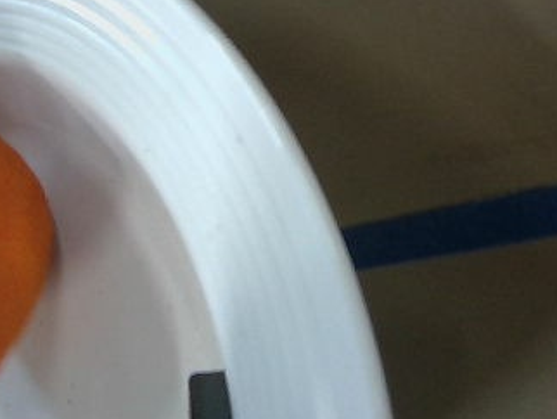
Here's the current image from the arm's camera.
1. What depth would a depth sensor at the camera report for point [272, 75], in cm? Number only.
17.3
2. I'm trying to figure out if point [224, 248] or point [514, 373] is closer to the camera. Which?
point [224, 248]
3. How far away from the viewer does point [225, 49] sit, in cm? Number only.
12.3
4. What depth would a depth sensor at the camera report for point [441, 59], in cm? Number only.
15.8
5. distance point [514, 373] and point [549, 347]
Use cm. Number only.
0.9
